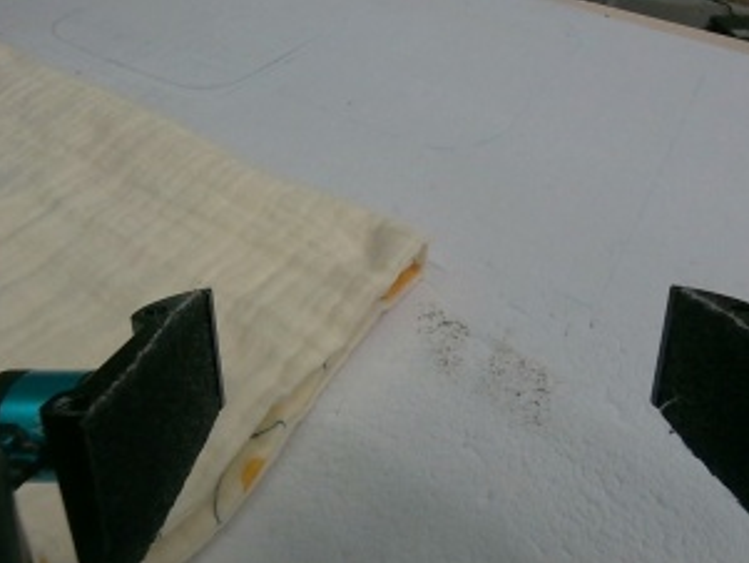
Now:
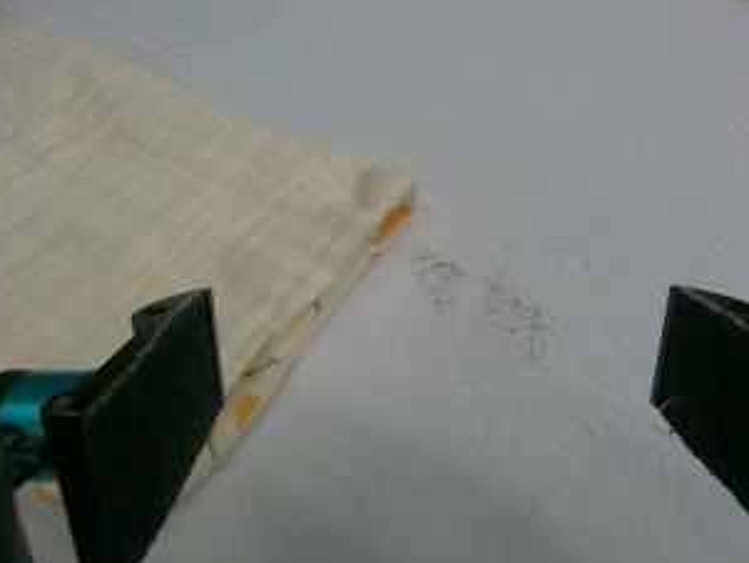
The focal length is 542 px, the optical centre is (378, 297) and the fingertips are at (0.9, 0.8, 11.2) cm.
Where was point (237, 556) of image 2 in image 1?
out of view
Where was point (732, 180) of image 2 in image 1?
[738, 240]
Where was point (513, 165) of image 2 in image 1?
[521, 220]
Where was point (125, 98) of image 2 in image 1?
[142, 145]
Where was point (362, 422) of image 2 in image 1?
[366, 487]
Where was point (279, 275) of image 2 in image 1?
[289, 335]
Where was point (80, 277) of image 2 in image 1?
[91, 330]
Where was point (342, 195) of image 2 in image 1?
[354, 253]
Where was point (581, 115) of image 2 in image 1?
[588, 169]
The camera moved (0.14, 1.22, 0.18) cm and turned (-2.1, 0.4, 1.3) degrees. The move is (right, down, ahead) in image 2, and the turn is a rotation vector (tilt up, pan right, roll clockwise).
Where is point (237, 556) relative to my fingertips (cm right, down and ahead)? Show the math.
Match in image 1: out of view, so can't triangulate
Depth ~ 12.4 cm
Right of the camera = (x - centre x) * depth / focal length = (237 - 378) * 12.4 / 542 = -3.2 cm
Down from the camera = (y - centre y) * depth / focal length = (556 - 297) * 12.4 / 542 = 5.9 cm
From the fingertips = (right, down, depth) - fingertips = (-3.2, 5.9, 12.4) - (0.9, 0.8, 11.2) = (-4.1, 5.1, 1.2) cm
Is that point where the fingertips would close? no
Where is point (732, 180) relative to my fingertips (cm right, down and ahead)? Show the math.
Match in image 1: (738, 240)
Lens distortion: small
With the camera's turn undone = (738, 240) rotated by (2.1, -0.4, -1.3) degrees = (733, 212)
Shift in y = 212 - 180 = 32 px
Pixels from centre = 212 - 297 = -85 px
Depth = (focal length * move down - pixels from centre * move ahead) / shift = (542 * 1.22 - (-85) * 0.18) / 32 = (661.24 - (-15.3)) / 32 = 676.54 / 32 = 21.1 cm
Right of the camera = (x - centre x) * depth / focal length = (732 - 378) * 21.1 / 542 = 13.8 cm
Down from the camera = (y - centre y) * depth / focal length = (180 - 297) * 21.1 / 542 = -4.6 cm
From the fingertips = (right, down, depth) - fingertips = (13.8, -4.6, 21.1) - (0.9, 0.8, 11.2) = (12.9, -5.4, 9.9) cm
Is that point where the fingertips would close? no
